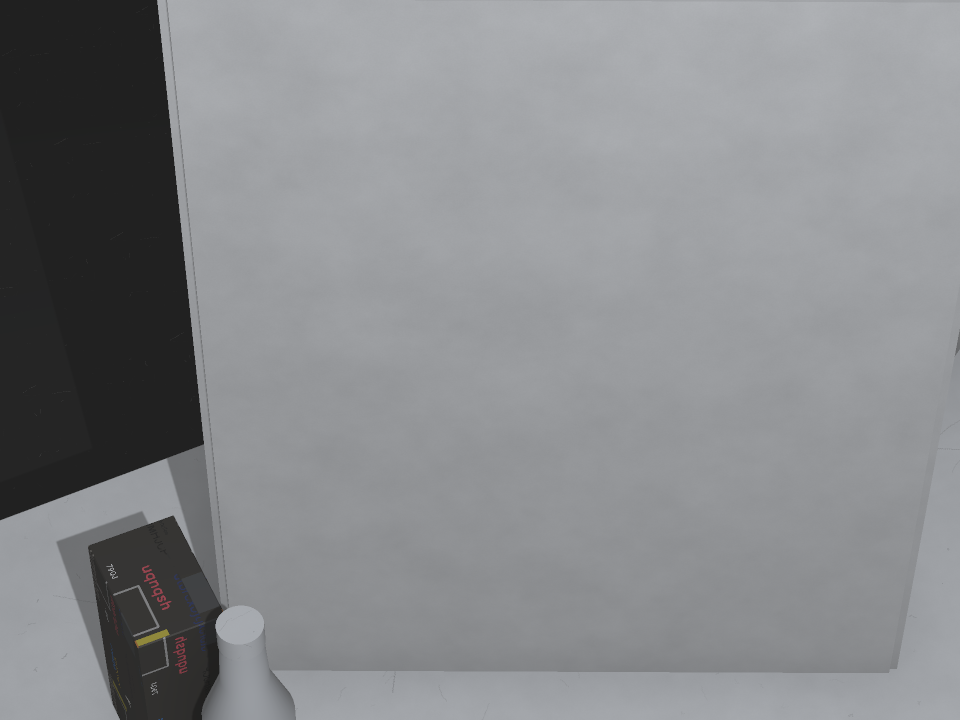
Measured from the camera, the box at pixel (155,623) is 6.1 feet away.
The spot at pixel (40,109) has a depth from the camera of 11.3 feet.
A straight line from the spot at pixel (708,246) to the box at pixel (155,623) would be 1.4 feet long.
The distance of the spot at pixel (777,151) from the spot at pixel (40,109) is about 6.3 feet.
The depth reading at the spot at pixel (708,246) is 5.7 feet.
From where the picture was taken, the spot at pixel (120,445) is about 10.1 feet away.
